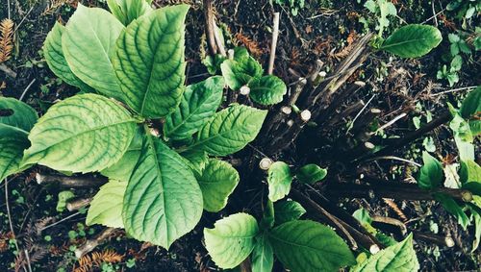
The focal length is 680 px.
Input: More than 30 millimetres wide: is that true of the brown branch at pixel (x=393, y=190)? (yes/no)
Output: No
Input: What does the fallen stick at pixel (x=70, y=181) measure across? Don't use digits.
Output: Fourteen millimetres
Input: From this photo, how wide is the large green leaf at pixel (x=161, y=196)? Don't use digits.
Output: Seventy-four millimetres
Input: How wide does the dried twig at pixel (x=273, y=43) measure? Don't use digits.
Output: Eight millimetres
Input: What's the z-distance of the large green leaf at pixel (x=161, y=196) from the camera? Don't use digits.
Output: Six hundred fifty-eight millimetres
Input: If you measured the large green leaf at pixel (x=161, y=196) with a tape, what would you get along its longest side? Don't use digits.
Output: One hundred four millimetres
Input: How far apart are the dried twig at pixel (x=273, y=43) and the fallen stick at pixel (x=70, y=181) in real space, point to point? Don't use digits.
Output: Three hundred twenty-nine millimetres
